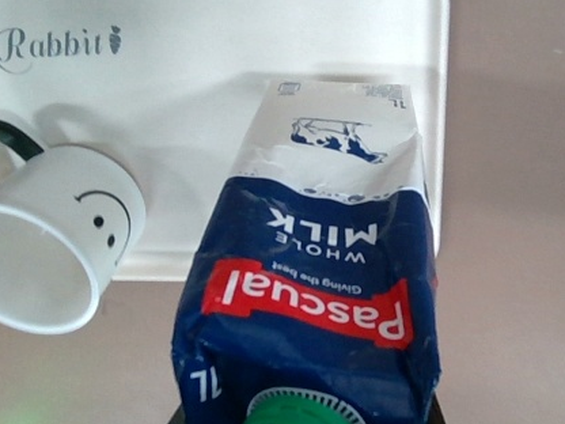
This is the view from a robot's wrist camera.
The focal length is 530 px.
Can you tell how far the spot at column 239, row 166 is from the camera? Round it. 19 cm
Distance from camera to the spot at column 120, row 397: does it exceed 100 cm? no
Please identify which of the spot at column 237, row 89 and the spot at column 222, row 355 is nearest the camera. the spot at column 222, row 355
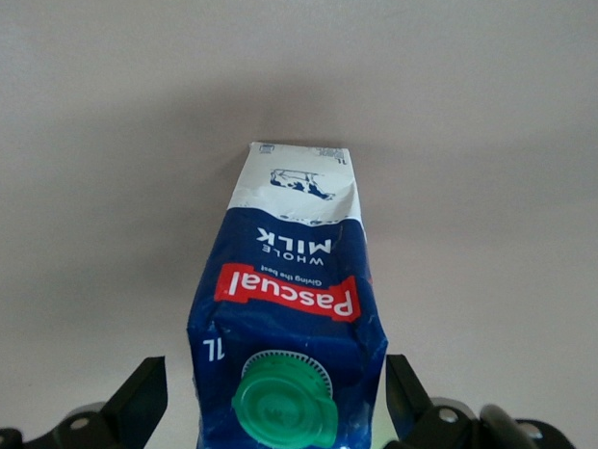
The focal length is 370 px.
Can you tell how far the spot at column 131, row 274 is from the camera? Round it. 34 cm
Distance from camera to the spot at column 527, row 21: does it exceed 40 cm? no
Please identify which of the spot at column 273, row 116 and the spot at column 182, row 435 is nearest the camera. the spot at column 273, row 116
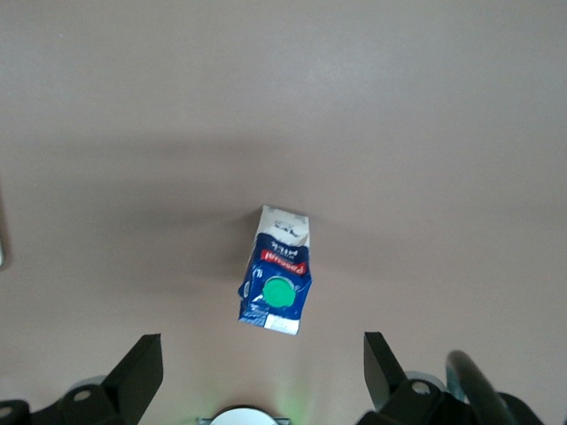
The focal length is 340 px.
Can you tell how far the spot at column 183, row 207 is from the camera? Round it. 55 cm
Distance from camera to the spot at column 460, row 258: does it exceed 30 cm? yes
Please identify which of the spot at column 21, row 158 and the spot at column 407, row 329 is nearest the camera. the spot at column 21, row 158
